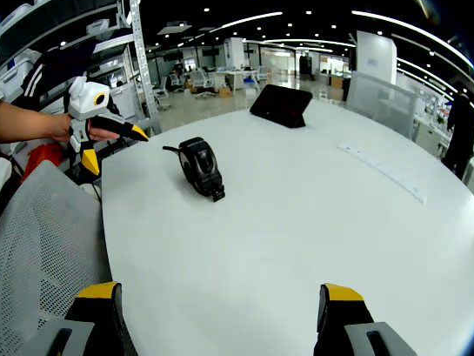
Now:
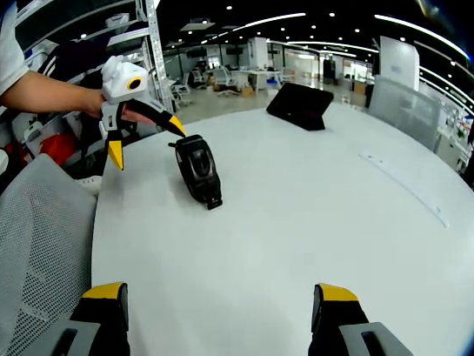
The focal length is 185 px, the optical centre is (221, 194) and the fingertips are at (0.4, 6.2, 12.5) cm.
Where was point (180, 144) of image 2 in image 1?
[185, 146]
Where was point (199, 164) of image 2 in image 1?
[205, 162]
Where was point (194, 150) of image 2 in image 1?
[199, 150]
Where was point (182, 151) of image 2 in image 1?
[188, 152]
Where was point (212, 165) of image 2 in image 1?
[215, 163]
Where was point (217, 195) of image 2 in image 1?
[220, 188]
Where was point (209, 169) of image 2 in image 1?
[212, 167]
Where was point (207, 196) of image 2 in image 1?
[211, 190]
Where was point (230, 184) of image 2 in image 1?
[228, 180]
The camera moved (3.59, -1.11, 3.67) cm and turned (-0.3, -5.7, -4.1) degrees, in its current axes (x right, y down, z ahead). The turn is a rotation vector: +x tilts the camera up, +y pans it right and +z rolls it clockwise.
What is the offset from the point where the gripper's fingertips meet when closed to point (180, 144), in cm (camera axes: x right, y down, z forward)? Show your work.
In image 1: (185, 146)
Lens distortion: small
With the camera's turn undone = (185, 146) rotated by (0.3, 5.7, 4.1) degrees = (207, 144)
Shift in x = 207 - 180 = 27 px
Pixels from centre = 207 - 221 = -14 px
Depth = (focal length * move right - pixels from centre * move ahead) / shift = (185 * 3.59 - (-14) * 3.67) / 27 = (664.15 - (-51.38)) / 27 = 715.53 / 27 = 26.5 cm
Right of the camera ~ -6.1 cm
Down from the camera ~ -7.5 cm
From the fingertips = (right, down, depth) - fingertips = (-6.1, -7.5, 26.5) - (0.4, 6.2, 12.5) = (-6.5, -13.7, 14.0) cm
If I closed now, would that point be between the fingertips? no
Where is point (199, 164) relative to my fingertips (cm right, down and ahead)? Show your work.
In image 1: (205, 162)
Lens distortion: small
With the camera's turn undone = (205, 162) rotated by (0.3, 5.7, 4.1) degrees = (226, 161)
Shift in x = 226 - 199 = 27 px
Pixels from centre = 226 - 221 = 5 px
Depth = (focal length * move right - pixels from centre * move ahead) / shift = (185 * 3.59 - 5 * 3.67) / 27 = (664.15 - 18.35) / 27 = 645.8 / 27 = 23.9 cm
Right of the camera = (x - centre x) * depth / focal length = (199 - 221) * 23.9 / 185 = -2.8 cm
Down from the camera = (y - centre y) * depth / focal length = (164 - 194) * 23.9 / 185 = -3.9 cm
From the fingertips = (right, down, depth) - fingertips = (-2.8, -3.9, 23.9) - (0.4, 6.2, 12.5) = (-3.2, -10.1, 11.4) cm
If I closed now, would that point be between the fingertips? no
